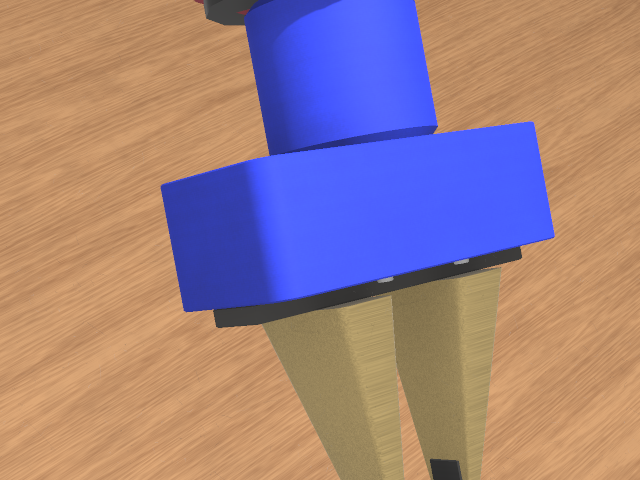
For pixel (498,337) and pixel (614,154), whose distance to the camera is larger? Pixel (614,154)
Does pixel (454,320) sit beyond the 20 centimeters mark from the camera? Yes
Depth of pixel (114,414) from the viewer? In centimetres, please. 144.2 centimeters
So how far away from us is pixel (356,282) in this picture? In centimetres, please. 32.7 centimeters
